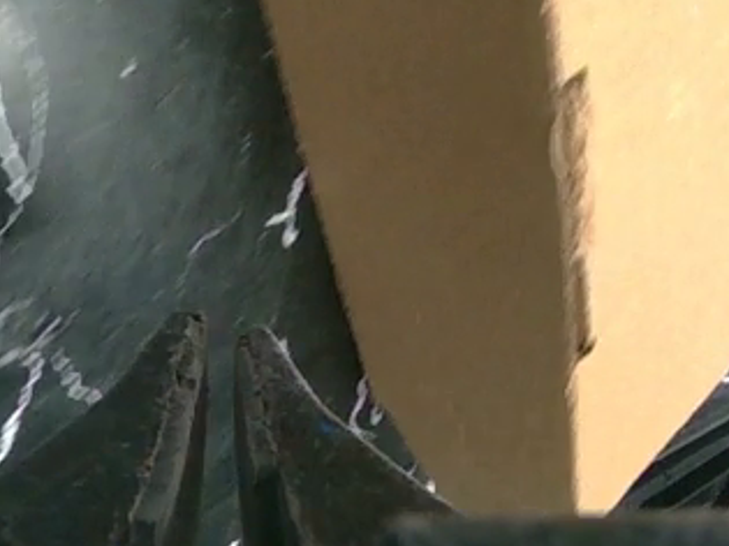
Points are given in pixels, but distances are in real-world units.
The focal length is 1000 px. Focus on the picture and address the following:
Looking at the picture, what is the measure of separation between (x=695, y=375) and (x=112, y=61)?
0.456 feet

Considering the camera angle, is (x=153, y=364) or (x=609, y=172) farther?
(x=609, y=172)

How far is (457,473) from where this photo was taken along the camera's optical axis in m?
0.235

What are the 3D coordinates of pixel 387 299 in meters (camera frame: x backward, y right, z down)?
(-0.209, 0.004, 0.005)

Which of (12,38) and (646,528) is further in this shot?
(12,38)

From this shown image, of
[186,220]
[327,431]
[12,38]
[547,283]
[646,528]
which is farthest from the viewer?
[186,220]

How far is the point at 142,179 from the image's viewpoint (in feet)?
0.562

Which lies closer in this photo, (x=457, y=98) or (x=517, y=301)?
(x=457, y=98)

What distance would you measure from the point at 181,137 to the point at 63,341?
0.042m

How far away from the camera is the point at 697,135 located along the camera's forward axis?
0.570ft

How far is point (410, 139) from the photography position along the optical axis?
0.166 m

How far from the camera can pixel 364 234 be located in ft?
0.653

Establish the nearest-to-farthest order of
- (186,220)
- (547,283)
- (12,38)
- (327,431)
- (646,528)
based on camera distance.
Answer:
1. (646,528)
2. (327,431)
3. (12,38)
4. (547,283)
5. (186,220)

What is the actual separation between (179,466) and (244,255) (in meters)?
0.102

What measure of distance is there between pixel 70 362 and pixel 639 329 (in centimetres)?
10.3

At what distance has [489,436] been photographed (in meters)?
0.212

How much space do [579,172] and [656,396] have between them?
0.076m

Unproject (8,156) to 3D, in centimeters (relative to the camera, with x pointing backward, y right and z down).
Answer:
(-14.9, -5.5, -1.8)

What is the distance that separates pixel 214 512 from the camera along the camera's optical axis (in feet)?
0.754

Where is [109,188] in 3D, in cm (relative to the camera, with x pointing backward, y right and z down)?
(-16.7, -4.4, -1.4)

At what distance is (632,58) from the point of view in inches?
5.76

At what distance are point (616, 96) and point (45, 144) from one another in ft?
0.283

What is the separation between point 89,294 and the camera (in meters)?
0.173
